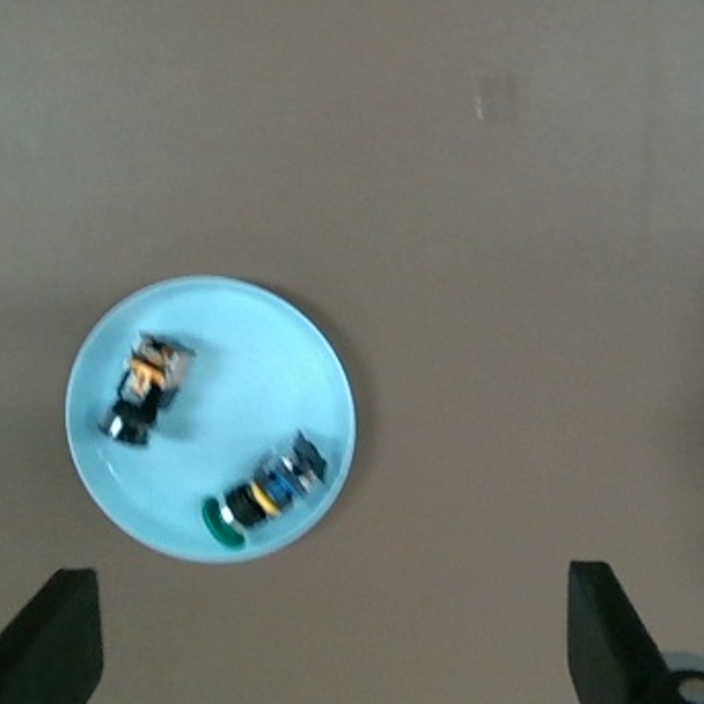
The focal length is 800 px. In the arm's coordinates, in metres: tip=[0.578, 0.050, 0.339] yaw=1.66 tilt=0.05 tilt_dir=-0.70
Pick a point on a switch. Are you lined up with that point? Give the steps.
Switch: pixel (148, 381)
Spot straight below the gripper: (394, 311)
Gap right in the image ≈ -0.155 m
Gap up in the image ≈ -0.039 m
Image right, in the arm's axes = (cos(yaw), sin(yaw)) = (cos(1.66), sin(1.66)) = (-0.089, 0.996)
Image up, in the arm's axes = (-sin(yaw), cos(yaw)) = (-0.996, -0.089)
Move = gap right * image right + gap up * image up = -0.155 * (-0.089, 0.996) + (-0.039) * (-0.996, -0.089) = (0.053, -0.151) m
Target = tip + move = (0.578, 0.050) + (0.053, -0.151) = (0.631, -0.101) m
Length of the move = sqrt(0.053^2 + (-0.151)^2) = 0.160 m
Lined up (within 0.02 m)? 0.160 >= 0.02, so no
